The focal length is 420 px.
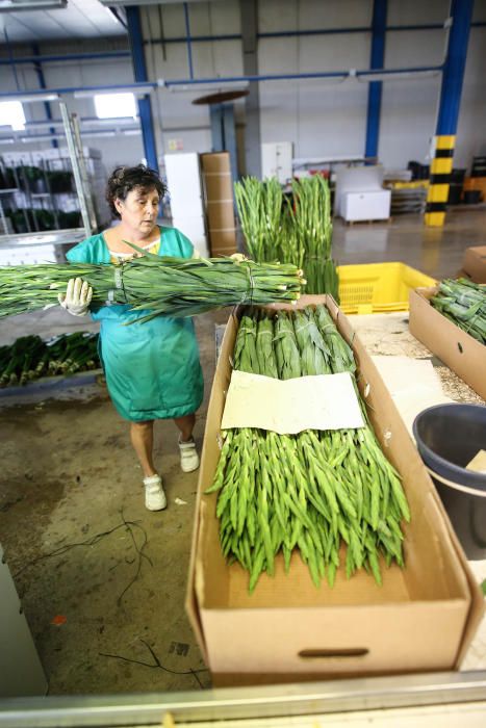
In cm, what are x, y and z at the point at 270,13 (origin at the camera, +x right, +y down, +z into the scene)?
(72, -930, 1116)

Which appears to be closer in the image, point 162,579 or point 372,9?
point 162,579

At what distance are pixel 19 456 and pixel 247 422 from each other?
2276 mm

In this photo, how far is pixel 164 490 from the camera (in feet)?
8.10

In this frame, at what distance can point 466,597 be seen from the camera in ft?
2.17

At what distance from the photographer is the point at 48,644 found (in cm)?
170

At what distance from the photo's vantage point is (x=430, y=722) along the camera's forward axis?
678 mm

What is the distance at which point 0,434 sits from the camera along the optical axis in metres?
3.13

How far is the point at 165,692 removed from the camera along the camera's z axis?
718mm

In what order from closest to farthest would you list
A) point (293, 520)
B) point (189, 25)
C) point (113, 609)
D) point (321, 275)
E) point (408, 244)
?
point (293, 520) < point (113, 609) < point (321, 275) < point (408, 244) < point (189, 25)

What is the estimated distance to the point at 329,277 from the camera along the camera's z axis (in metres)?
2.55

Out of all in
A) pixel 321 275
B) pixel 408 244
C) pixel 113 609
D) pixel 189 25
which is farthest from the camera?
pixel 189 25

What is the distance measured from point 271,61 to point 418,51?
13.6ft

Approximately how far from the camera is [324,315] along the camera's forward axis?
1.88 metres

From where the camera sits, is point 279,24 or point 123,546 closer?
point 123,546

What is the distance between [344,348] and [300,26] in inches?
526

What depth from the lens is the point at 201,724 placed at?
2.26ft

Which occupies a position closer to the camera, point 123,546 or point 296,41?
point 123,546

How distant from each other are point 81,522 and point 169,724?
1798 mm

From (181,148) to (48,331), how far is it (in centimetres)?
832

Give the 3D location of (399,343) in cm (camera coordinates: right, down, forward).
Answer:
(76, -10, 205)

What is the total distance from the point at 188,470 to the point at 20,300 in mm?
1406

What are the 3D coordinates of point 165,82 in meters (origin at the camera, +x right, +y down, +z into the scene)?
(-1.49, -5.45, 8.16)
